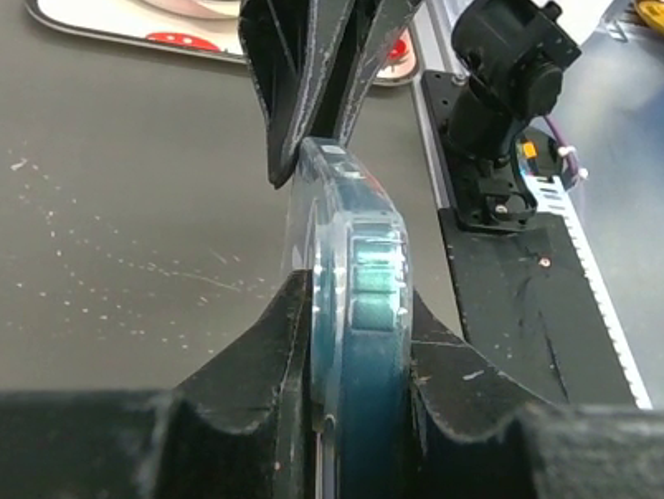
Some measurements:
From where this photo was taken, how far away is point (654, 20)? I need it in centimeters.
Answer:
Roughly 81.5 centimeters
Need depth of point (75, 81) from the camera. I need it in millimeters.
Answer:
Roughly 508 millimeters
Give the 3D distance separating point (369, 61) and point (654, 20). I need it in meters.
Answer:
Roughly 0.760 meters
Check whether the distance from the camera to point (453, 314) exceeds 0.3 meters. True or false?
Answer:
True
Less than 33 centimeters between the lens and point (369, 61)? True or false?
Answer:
True
